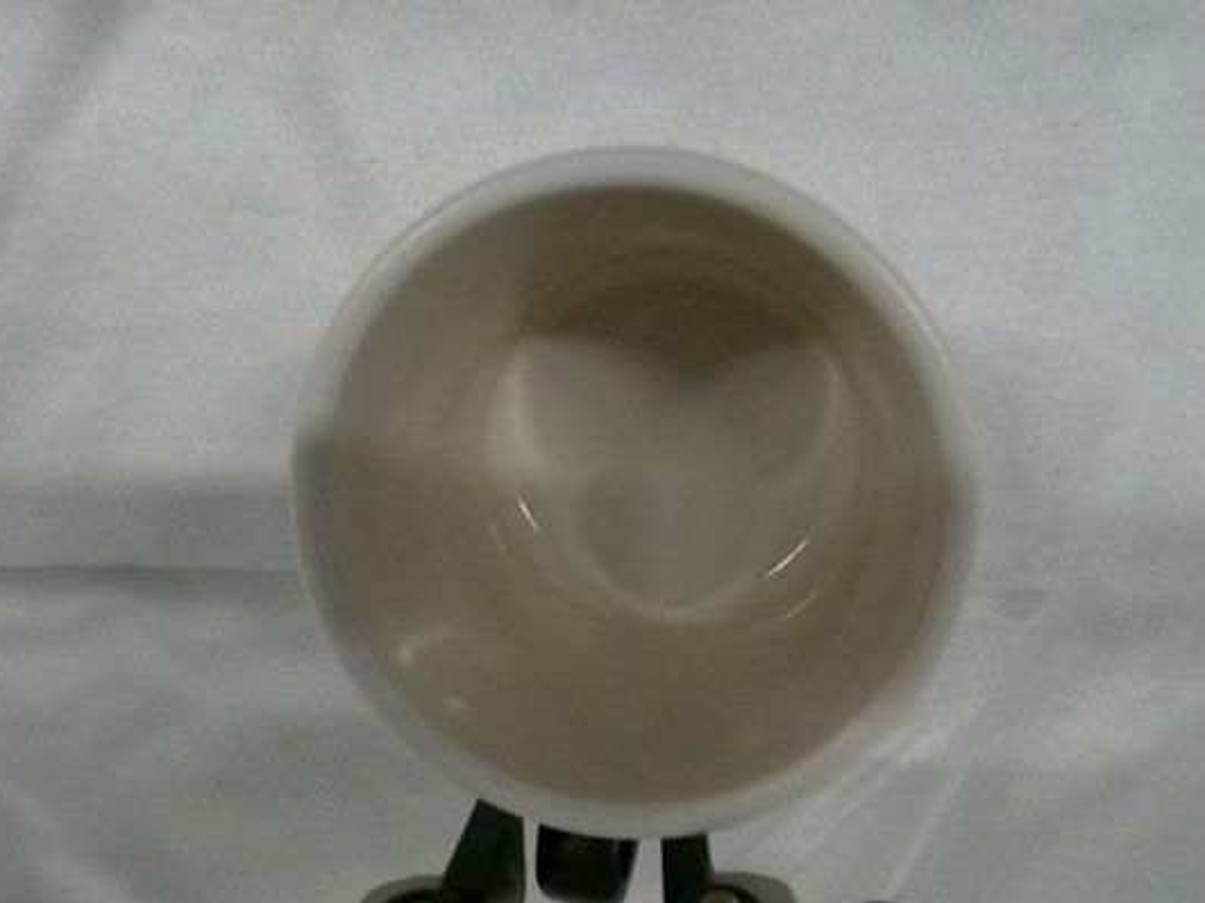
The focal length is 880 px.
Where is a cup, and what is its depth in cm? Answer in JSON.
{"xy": [634, 457], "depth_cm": 19.8}
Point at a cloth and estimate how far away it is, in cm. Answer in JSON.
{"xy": [1108, 162], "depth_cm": 19.5}
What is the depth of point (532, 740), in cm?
13.7
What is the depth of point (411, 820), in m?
0.23
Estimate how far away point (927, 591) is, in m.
0.21
